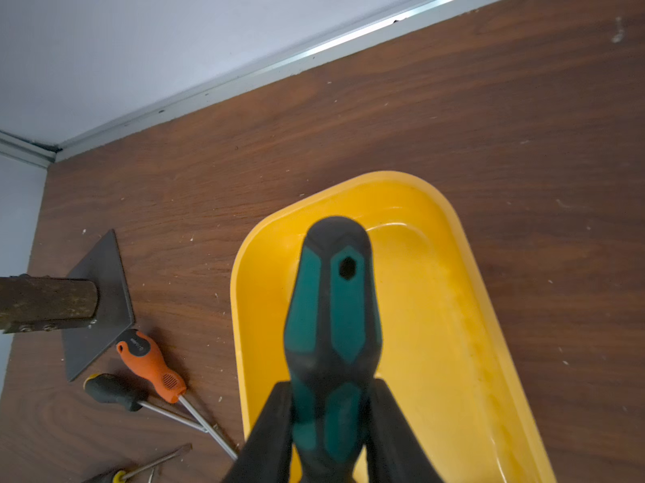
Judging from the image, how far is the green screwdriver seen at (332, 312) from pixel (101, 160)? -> ~56.0 cm
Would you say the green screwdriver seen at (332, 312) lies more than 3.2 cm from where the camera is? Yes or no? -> yes
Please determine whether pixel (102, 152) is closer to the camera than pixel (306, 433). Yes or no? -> no
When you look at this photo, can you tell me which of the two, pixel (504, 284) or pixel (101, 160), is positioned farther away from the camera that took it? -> pixel (101, 160)
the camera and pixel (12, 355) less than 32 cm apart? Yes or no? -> no
